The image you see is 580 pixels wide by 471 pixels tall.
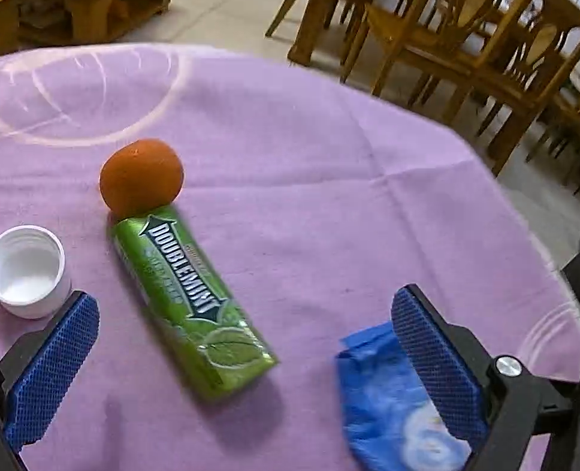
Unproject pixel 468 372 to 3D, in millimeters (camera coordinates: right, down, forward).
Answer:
(42, 33, 75)

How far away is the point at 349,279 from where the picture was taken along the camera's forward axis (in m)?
0.18

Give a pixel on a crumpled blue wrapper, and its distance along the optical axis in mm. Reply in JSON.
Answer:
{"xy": [392, 419], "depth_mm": 141}

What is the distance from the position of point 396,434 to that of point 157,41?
190.2cm

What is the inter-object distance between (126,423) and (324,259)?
0.12 metres

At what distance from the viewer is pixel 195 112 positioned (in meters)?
0.21

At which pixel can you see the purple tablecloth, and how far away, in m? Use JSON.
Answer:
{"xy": [314, 162], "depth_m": 0.213}

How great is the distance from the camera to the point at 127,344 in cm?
13.0

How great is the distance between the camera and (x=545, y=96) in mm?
1421

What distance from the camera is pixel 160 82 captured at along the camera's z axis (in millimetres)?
213

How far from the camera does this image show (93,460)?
3.97 inches

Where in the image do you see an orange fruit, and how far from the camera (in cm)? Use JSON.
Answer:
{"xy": [141, 177], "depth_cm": 13.3}

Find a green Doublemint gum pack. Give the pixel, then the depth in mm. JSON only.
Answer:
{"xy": [191, 299], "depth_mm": 127}

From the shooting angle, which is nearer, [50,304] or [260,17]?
[50,304]

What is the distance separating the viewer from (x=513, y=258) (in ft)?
0.71

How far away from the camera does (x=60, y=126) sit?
0.17m

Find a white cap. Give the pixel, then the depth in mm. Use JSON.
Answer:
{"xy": [26, 271], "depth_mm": 127}

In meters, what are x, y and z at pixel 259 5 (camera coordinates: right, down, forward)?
(-0.181, -1.597, 2.218)

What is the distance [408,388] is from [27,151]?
0.731 ft

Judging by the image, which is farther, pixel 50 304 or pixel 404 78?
pixel 404 78

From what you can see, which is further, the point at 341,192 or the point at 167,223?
the point at 341,192

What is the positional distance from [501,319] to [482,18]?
137.1 cm
